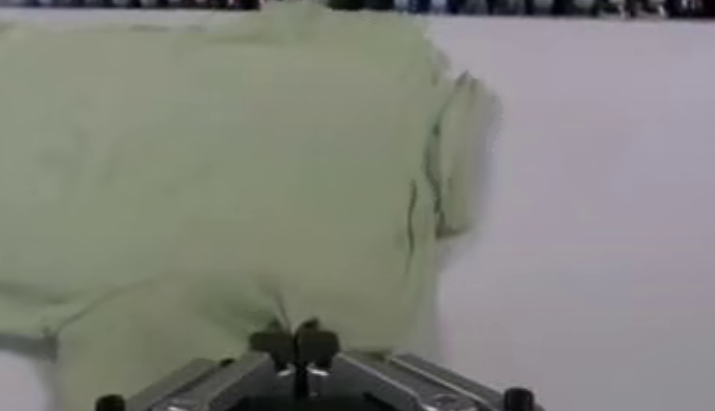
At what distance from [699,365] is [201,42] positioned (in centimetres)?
50.8

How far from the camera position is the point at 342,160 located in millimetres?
467

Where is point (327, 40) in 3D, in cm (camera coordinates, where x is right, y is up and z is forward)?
(-3.2, 16.8, 63.6)

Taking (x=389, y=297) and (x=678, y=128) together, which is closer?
(x=389, y=297)

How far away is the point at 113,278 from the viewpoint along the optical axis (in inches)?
14.26

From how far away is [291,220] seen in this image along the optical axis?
41.3 cm

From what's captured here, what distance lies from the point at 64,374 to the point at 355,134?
0.284 meters

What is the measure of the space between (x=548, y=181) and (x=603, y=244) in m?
0.069

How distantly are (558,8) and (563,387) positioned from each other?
1259 mm

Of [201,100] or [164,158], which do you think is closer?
[164,158]

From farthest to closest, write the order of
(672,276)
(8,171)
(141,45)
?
1. (141,45)
2. (8,171)
3. (672,276)

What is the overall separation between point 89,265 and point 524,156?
32.0 centimetres

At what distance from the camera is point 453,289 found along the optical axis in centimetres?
37.2

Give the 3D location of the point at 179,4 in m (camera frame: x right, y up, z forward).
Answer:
(-0.435, 0.489, 1.470)

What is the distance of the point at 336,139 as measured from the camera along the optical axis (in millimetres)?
491

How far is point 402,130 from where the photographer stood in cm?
49.8

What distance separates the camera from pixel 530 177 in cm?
46.3

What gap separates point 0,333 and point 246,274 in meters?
0.143

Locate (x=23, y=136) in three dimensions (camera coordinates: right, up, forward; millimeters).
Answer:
(-281, 59, 492)

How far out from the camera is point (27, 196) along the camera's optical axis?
1.404ft

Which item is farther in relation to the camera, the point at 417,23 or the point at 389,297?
the point at 417,23

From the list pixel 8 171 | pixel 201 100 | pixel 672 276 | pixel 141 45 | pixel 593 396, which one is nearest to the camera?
pixel 593 396

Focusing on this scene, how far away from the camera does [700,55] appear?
61.7 cm
